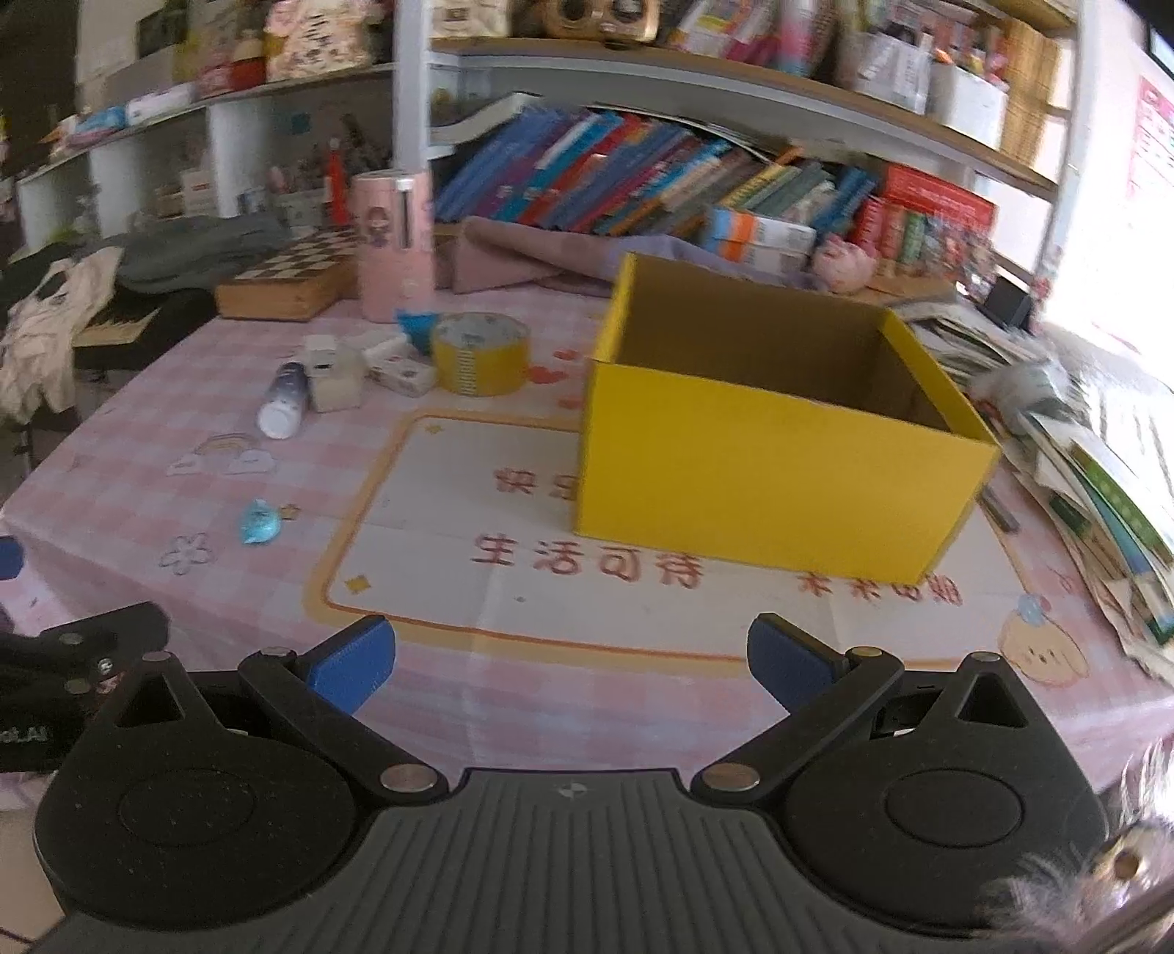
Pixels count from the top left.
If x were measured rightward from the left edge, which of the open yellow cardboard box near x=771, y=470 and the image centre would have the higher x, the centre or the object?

the object

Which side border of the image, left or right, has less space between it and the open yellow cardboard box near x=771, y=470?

right

